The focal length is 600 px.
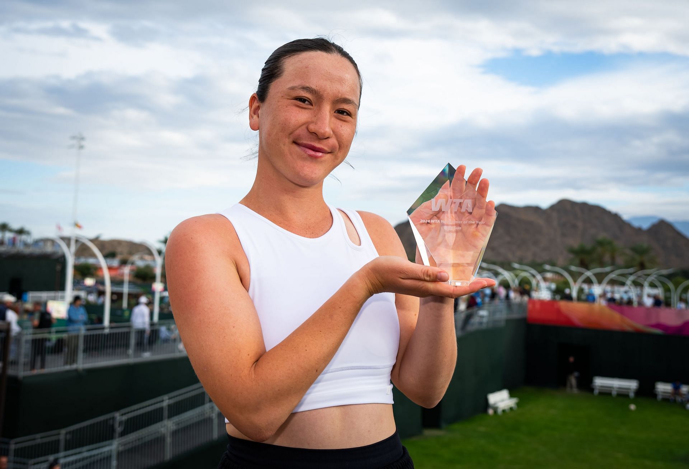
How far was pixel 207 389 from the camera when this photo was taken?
4.81 feet

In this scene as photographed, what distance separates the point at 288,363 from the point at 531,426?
78.9 feet

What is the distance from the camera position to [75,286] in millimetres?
43531

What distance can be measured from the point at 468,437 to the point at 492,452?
1.40m

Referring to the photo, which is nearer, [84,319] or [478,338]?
[84,319]

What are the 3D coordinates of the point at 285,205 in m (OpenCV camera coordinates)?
(-0.17, -0.08, 1.75)

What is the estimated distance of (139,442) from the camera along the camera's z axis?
12398 mm

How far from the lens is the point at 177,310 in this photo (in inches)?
58.9

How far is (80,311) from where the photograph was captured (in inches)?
596

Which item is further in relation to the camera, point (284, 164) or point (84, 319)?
point (84, 319)

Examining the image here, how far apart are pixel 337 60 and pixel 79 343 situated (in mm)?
13539

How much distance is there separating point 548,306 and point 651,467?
39.9 ft

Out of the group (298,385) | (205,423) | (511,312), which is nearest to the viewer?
(298,385)

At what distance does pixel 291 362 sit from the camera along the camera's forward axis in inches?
54.9

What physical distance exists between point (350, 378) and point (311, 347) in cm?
27

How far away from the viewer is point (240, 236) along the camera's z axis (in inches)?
62.8

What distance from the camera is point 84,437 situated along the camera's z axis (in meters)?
12.8

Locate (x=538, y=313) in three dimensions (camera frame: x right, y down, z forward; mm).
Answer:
(9892, 4052, 30484)

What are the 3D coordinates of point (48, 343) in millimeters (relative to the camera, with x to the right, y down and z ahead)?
(-6586, 2431, 13297)

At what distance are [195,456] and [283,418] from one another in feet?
41.3

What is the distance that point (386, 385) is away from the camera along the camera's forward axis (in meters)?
1.72

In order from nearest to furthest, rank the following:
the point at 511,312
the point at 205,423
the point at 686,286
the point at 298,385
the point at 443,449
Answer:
the point at 298,385
the point at 205,423
the point at 443,449
the point at 511,312
the point at 686,286
